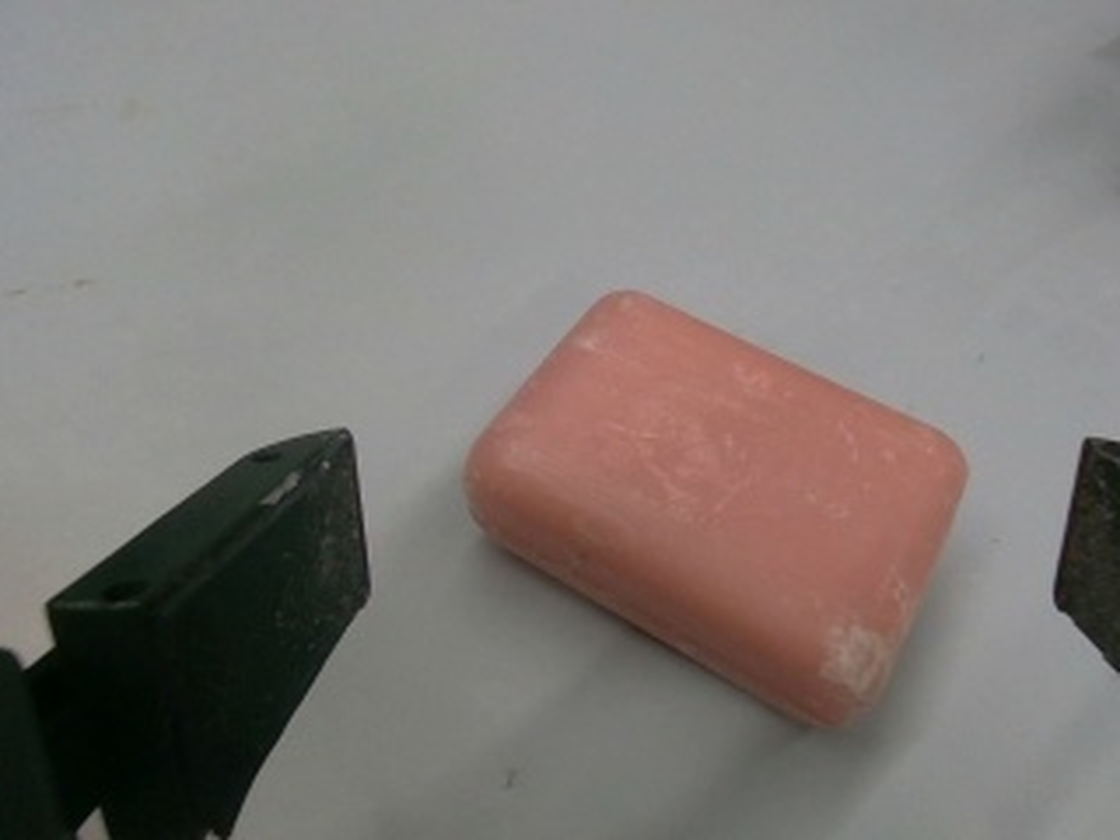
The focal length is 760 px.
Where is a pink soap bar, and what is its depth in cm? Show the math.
Location: (729, 498)
Edge pixels: (515, 398), (919, 600)
Size in the image = sqrt((919 - 515)**2 + (600 - 398)**2) = 452 px
Physical size ~ 7.3 cm
Depth = focal length * physical size / size in the image = 760 * 7.3 / 452 = 12.3 cm
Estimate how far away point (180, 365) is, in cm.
16.7
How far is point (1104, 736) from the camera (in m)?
0.132
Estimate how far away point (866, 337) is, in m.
0.182
